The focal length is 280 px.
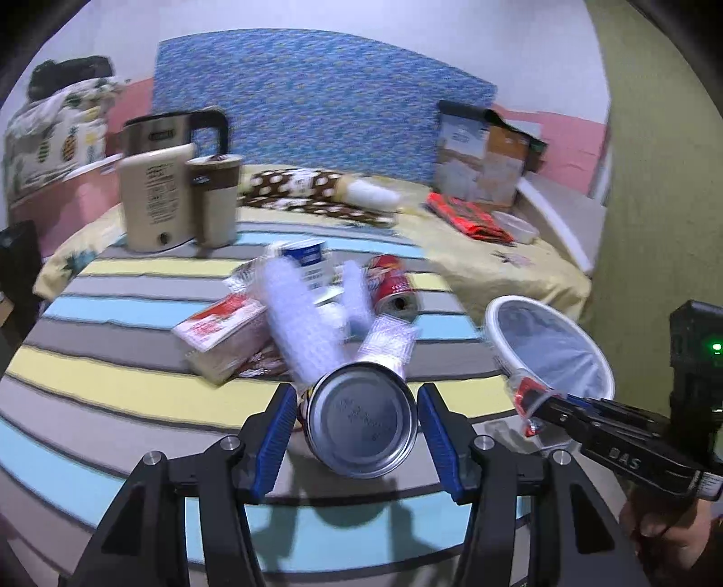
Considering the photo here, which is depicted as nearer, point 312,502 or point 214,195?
point 312,502

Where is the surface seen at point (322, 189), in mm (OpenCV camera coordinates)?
(-106, -374, 758)

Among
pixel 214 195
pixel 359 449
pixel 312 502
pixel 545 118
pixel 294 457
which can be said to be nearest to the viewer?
pixel 359 449

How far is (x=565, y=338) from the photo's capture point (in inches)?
15.46

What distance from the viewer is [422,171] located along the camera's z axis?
1449 mm

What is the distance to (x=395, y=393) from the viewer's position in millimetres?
125

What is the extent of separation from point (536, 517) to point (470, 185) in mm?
1392

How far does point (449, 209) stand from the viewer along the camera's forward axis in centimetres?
97.5

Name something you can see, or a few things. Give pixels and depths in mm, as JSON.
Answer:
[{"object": "red-and-white carton", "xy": [222, 330], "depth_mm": 200}, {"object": "can", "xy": [362, 420], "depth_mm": 119}, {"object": "bin", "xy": [547, 348], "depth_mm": 416}, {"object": "polka-dot cloth roll", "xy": [316, 190], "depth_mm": 758}, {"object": "small white dish", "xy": [515, 226], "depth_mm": 1046}, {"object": "beige kettle", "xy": [158, 203], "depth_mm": 306}]

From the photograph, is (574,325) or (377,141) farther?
(377,141)

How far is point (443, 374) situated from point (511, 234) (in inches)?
42.50

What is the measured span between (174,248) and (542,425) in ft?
1.65

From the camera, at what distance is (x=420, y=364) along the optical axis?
26.5cm

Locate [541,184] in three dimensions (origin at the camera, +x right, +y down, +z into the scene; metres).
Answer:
(0.934, -0.676, 1.079)

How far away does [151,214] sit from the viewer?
1.011ft

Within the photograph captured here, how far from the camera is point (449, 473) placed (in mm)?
71

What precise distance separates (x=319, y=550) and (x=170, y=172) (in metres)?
0.46

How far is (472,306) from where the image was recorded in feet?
2.42
